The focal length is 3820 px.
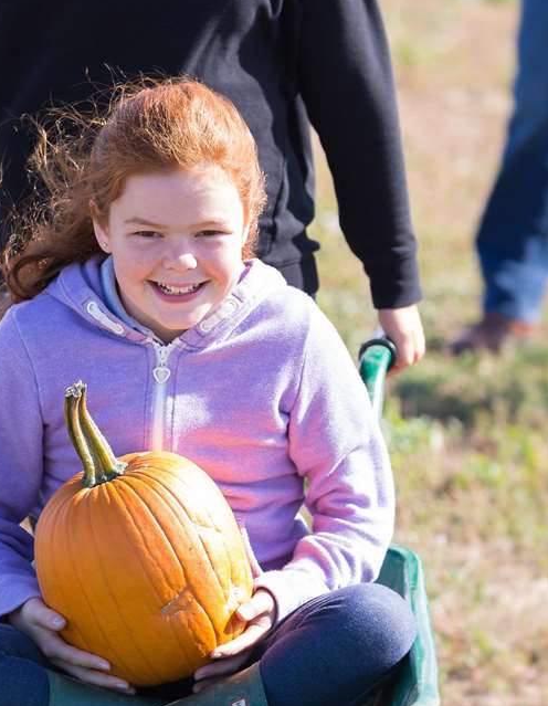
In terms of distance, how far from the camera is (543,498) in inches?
427

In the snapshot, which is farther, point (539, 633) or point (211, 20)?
point (539, 633)

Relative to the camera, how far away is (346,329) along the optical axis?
12.9m

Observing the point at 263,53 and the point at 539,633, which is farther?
the point at 539,633

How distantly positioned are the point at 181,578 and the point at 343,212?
1.86 meters

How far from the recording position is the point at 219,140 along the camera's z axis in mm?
5569

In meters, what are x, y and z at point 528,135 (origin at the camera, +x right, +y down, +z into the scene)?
(0.85, -0.73, 12.78)

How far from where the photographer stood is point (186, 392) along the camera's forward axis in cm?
575

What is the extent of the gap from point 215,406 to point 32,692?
2.35ft

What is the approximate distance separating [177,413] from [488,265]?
7424mm

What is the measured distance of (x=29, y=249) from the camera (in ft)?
20.1

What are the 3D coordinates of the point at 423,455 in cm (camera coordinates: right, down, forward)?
(44, 30, 1122)

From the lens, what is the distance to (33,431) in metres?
5.85

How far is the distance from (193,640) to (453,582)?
176 inches

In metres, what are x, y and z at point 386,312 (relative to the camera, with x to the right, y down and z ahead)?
(0.20, -0.07, 6.90)

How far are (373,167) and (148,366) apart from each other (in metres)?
1.16

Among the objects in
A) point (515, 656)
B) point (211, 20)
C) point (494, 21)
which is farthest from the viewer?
point (494, 21)

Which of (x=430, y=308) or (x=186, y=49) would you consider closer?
(x=186, y=49)

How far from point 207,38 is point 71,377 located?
2.94 feet

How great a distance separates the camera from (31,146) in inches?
260

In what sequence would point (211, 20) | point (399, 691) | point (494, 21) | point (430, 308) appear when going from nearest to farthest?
point (399, 691) < point (211, 20) < point (430, 308) < point (494, 21)

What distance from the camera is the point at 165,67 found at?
648cm

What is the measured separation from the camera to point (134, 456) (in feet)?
17.9
